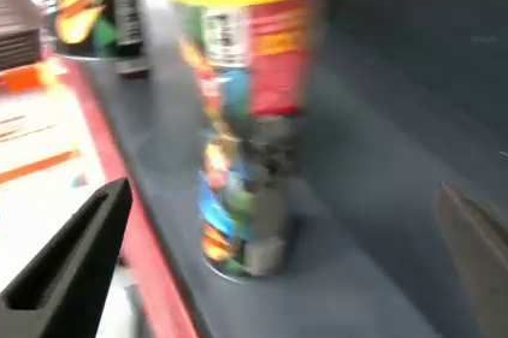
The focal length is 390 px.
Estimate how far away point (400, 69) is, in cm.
40.5
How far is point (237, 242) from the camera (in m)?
0.279
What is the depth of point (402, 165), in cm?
40.5
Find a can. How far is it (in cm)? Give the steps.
Location: (96, 23)
Opposite edges: (54, 31), (142, 31)
Size in the image = 142 - 54 = 88 px
True size ≈ 9.3 cm
Distance from the camera = focal length * true size / size in the image = 390 * 9.3 / 88 = 41.2 cm
